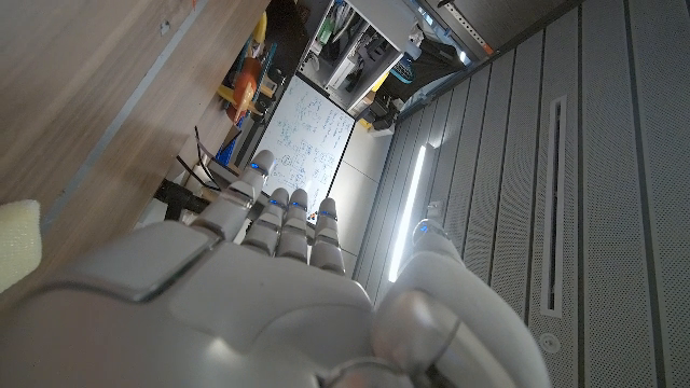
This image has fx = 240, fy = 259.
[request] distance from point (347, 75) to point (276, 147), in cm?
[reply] 102.8 cm or so.
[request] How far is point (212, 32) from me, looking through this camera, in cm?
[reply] Around 39.5 cm.
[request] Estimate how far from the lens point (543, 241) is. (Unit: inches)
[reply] Point (543, 241) sits about 50.2 in away.
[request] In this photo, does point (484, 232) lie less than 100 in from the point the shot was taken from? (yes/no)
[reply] yes
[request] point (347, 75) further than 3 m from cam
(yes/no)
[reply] no
